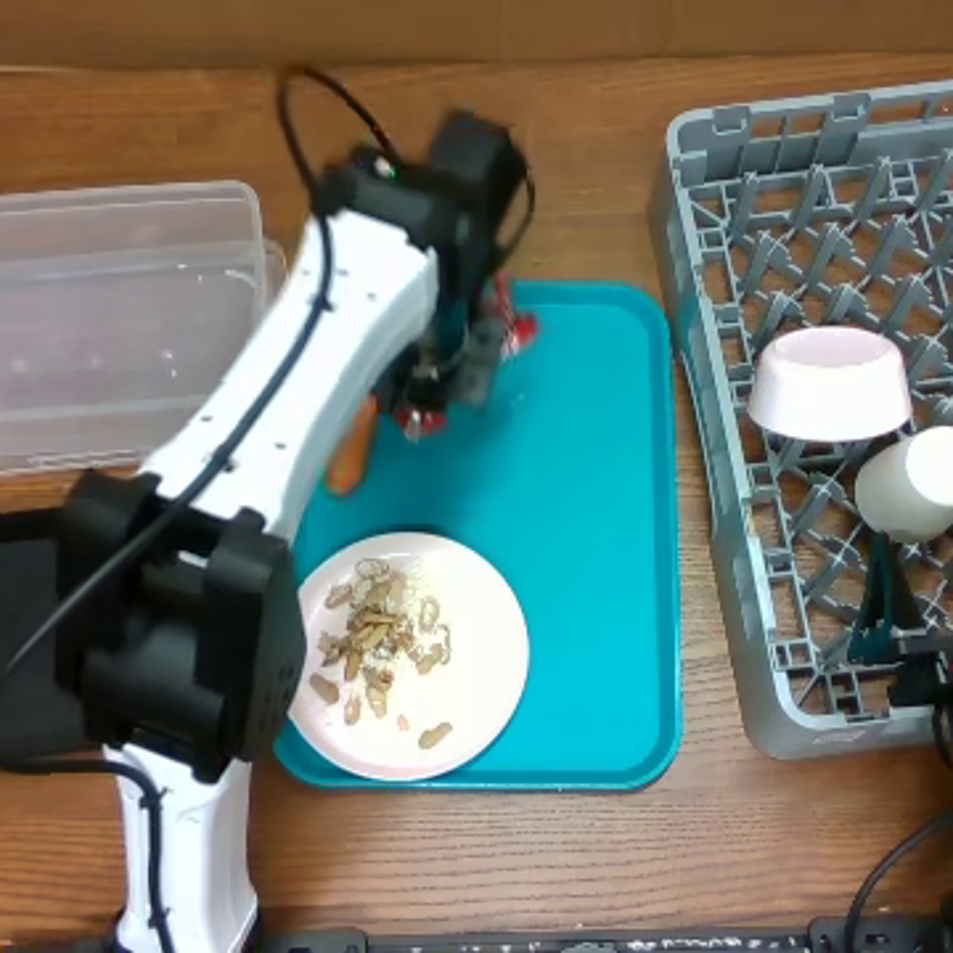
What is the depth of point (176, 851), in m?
0.587
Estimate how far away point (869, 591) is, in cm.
74.2
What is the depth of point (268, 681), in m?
0.513
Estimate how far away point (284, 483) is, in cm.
50.1
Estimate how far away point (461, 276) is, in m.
0.624
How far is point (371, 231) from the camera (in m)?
0.575
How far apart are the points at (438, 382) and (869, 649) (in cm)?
30.7
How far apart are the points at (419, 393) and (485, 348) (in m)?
0.052
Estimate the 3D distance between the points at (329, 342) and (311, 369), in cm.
1.7
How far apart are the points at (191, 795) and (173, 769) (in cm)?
1.7
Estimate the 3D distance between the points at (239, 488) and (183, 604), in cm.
7.1
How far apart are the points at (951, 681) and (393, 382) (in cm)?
37.6
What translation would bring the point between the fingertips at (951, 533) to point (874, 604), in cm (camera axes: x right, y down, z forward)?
-5.1, 4.3, -1.2
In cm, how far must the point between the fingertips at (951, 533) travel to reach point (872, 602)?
6.9
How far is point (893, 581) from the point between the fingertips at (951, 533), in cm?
7.0
